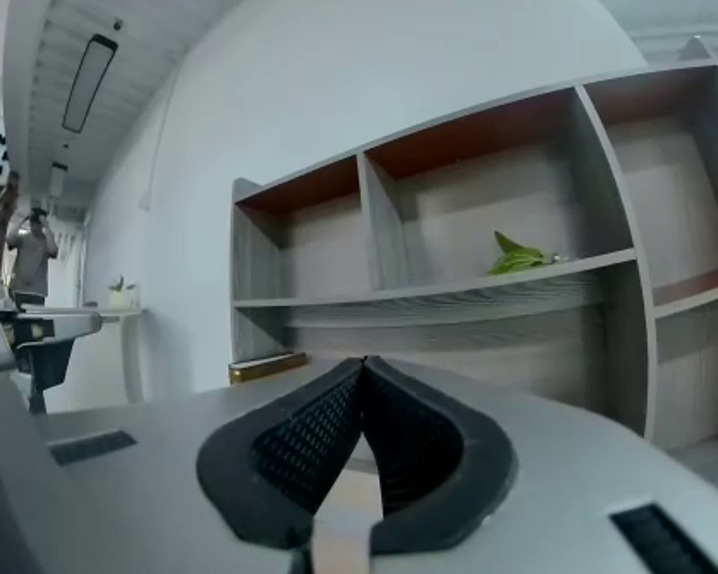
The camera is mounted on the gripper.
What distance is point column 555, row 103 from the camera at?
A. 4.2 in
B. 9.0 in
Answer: B.
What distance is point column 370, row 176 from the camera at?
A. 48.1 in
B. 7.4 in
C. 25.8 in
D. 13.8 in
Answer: D.
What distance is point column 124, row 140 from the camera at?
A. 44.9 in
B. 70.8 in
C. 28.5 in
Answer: B.
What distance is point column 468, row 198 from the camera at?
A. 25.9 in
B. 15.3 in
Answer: B.
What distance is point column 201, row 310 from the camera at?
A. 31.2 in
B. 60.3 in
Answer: A.
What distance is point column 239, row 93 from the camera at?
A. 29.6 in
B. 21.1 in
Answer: A.
